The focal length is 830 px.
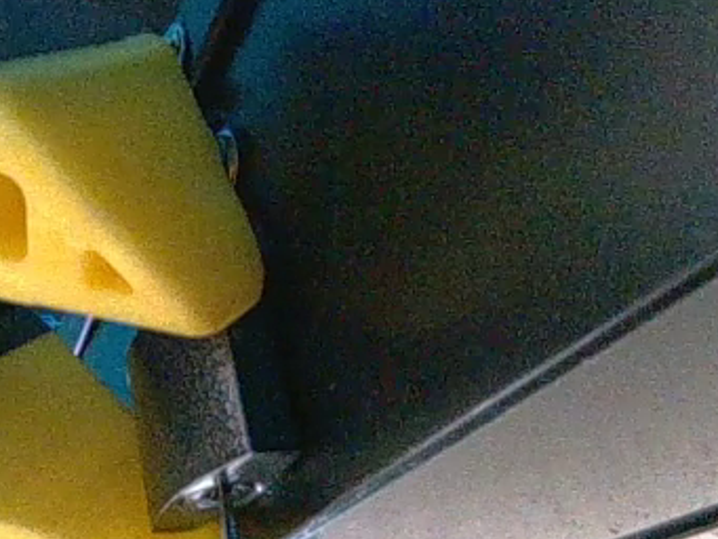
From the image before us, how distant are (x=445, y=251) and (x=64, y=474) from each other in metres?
0.07

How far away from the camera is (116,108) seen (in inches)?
3.79

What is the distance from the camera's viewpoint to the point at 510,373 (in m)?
0.08

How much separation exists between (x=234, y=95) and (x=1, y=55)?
0.04 meters

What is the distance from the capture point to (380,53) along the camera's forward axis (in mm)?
92

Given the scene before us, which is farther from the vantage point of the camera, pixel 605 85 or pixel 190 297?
pixel 190 297

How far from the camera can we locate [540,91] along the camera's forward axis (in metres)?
0.07

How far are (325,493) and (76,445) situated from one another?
0.05 meters

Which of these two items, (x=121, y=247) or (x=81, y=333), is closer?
(x=121, y=247)

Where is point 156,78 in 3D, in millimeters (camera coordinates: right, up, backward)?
(-25, 24, -104)

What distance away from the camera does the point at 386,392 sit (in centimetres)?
9.0

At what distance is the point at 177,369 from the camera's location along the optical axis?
0.10 metres

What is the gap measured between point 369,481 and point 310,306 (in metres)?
0.02

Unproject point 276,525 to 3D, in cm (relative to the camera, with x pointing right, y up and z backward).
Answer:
(-1.1, -3.4, -10.5)

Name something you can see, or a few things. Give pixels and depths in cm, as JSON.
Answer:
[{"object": "padlock", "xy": [198, 415], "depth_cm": 10.1}]

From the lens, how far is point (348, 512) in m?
0.10

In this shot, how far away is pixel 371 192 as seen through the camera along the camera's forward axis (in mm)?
93

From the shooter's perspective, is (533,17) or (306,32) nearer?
(533,17)
